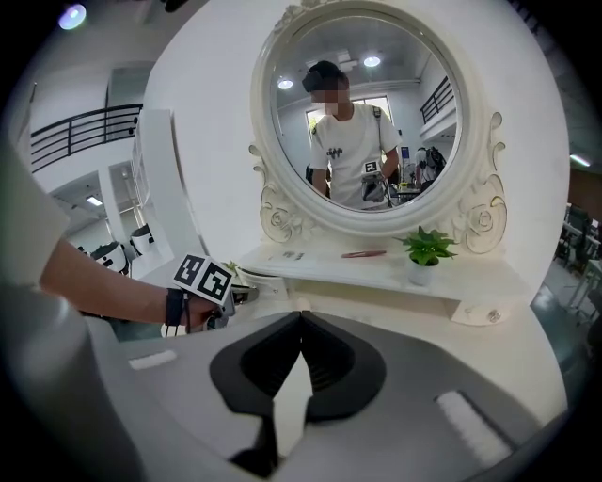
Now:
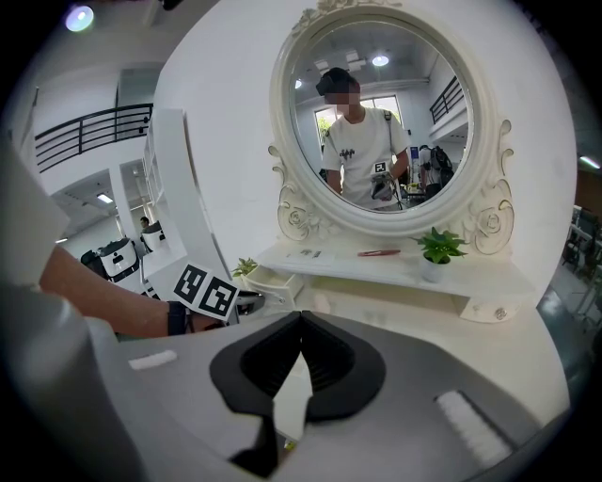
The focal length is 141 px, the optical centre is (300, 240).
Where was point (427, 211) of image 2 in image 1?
[414, 209]
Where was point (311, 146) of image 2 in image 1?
[297, 146]
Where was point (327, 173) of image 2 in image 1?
[313, 173]
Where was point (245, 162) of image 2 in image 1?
[229, 162]
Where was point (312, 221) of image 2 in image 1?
[295, 222]
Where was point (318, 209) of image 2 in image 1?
[300, 209]
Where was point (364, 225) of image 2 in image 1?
[347, 225]
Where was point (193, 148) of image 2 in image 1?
[180, 149]
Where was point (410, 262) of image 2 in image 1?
[396, 263]
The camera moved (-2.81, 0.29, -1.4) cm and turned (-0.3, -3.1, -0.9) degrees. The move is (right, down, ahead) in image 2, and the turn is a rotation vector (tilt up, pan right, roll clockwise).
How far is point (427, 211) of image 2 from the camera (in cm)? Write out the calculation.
Match in image 1: (414, 209)
Lens distortion: too large to triangulate
Depth by eye ≈ 24.3 cm
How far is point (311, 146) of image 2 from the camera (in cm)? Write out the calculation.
Match in image 1: (297, 146)
Lens distortion: too large to triangulate
Depth by eye ≈ 34.5 cm
